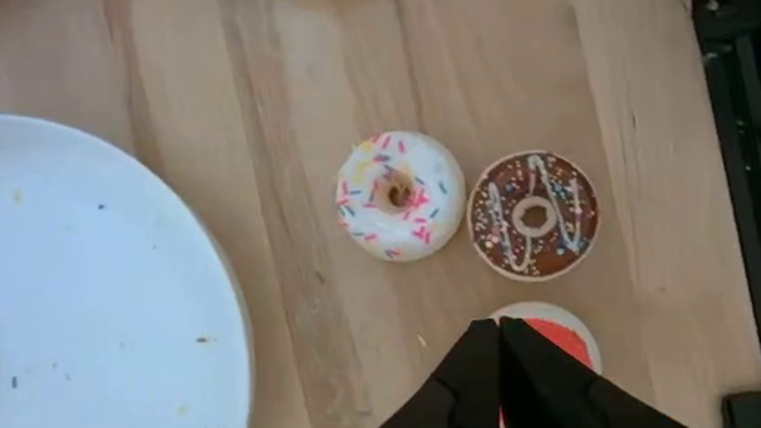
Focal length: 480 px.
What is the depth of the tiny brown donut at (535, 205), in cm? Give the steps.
True span ≈ 4.7 cm
Edge pixels: (532, 151), (532, 280)
Span in pixels = 280 - 151 = 129 px
Depth = focal length · true span / span in pixels = 480 · 4.7 / 129 = 17.5 cm
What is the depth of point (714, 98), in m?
0.19
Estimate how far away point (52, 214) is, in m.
0.19
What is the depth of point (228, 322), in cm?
18.7
